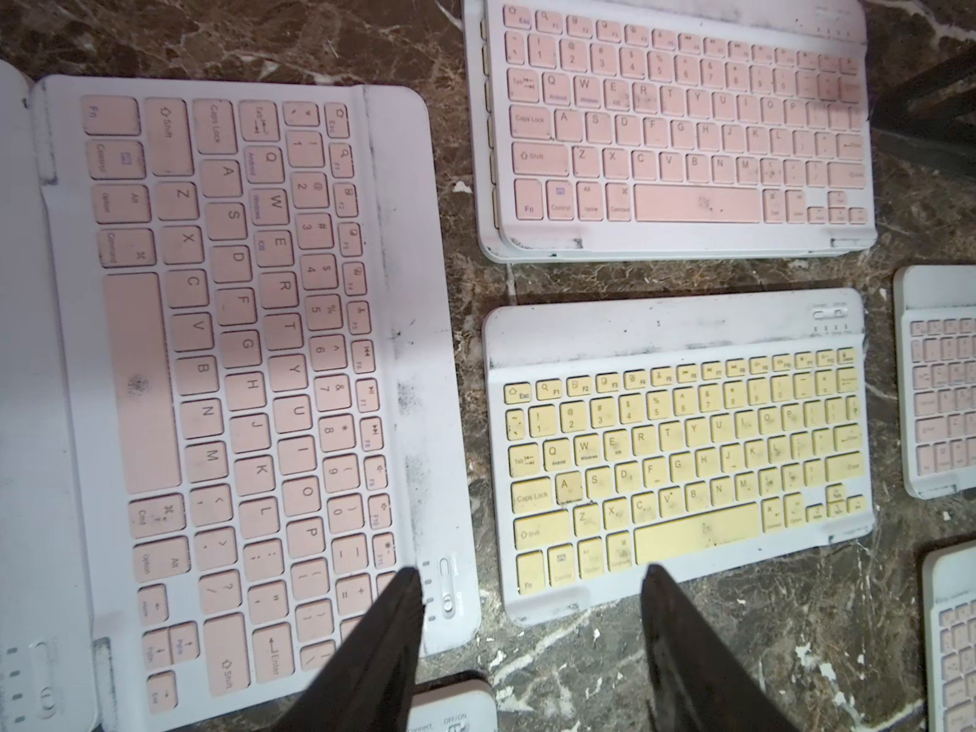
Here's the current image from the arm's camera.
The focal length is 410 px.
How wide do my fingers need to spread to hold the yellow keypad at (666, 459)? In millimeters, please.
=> 104 mm
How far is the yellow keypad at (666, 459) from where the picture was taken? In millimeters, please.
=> 234 mm
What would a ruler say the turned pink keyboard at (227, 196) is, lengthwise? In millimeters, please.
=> 230 mm
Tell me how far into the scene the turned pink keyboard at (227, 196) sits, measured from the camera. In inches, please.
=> 6.8 in
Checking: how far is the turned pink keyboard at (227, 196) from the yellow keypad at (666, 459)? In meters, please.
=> 0.244 m
